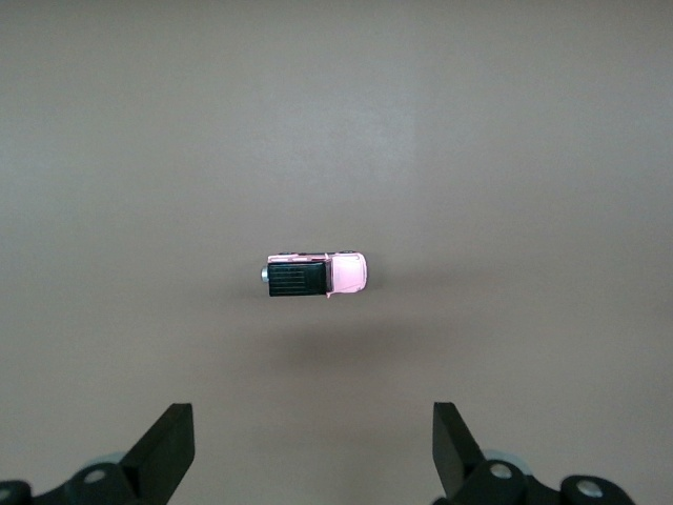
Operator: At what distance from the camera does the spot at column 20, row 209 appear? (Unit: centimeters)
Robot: Around 53.9 cm.
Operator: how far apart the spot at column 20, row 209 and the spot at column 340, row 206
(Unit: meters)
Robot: Around 0.427 m.
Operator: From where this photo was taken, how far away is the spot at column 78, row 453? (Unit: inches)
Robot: Around 23.0 in.
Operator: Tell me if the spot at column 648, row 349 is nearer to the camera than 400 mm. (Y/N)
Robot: N.
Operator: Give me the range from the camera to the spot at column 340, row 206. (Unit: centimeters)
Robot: Around 53.2 cm.
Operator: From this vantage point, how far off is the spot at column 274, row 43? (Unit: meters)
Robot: Around 0.506 m.
